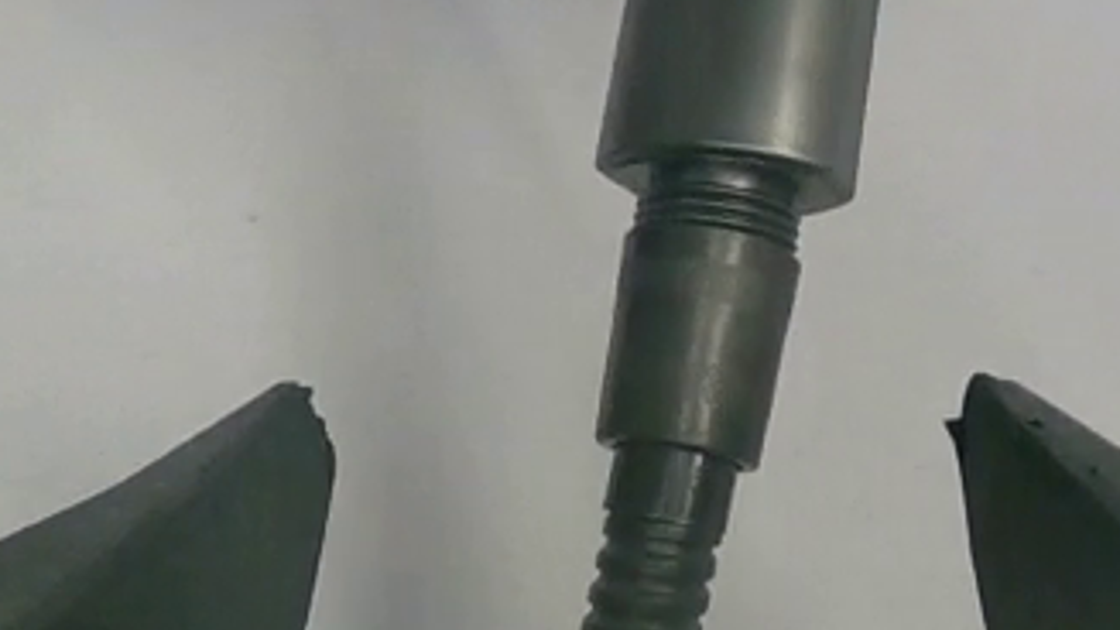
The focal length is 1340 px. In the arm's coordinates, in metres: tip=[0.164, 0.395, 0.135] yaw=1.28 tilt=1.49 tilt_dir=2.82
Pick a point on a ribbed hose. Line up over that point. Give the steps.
Ribbed hose: pixel (666, 494)
Going straight down, the gripper lands at: (645, 415)
Gap right in the picture ≈ 0.004 m
Gap up in the picture ≈ -0.008 m
Picture right, in the arm's axes = (cos(yaw), sin(yaw)) = (cos(1.28), sin(1.28)) = (0.287, 0.958)
Picture up, in the arm's axes = (-sin(yaw), cos(yaw)) = (-0.958, 0.287)
Move = gap right · picture right + gap up · picture up = 0.004 · (0.287, 0.958) + (-0.008) · (-0.958, 0.287) = (0.009, 0.002) m
Goal = tip + move = (0.164, 0.395) + (0.009, 0.002) = (0.173, 0.397) m
Distance to move = √(0.009² + 0.002²) = 0.009 m
Lined up already (within 0.02 m)? 0.009 < 0.02, so yes
